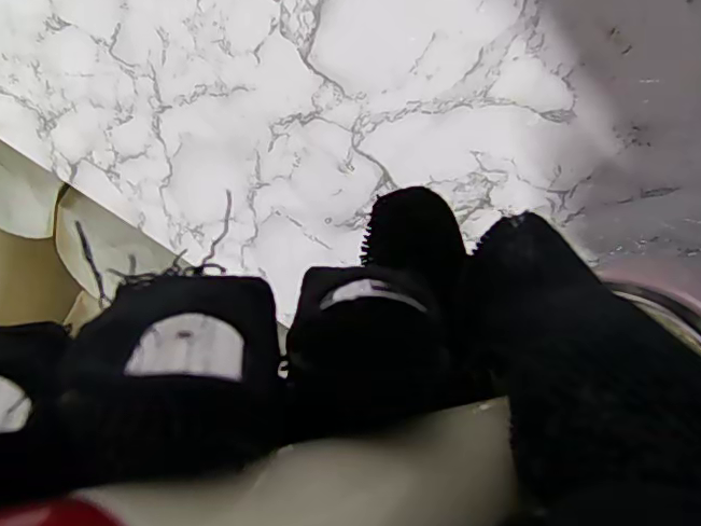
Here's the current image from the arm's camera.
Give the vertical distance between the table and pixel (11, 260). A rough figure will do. 3 centimeters.
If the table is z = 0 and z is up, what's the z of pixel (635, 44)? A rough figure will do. 0 centimeters.
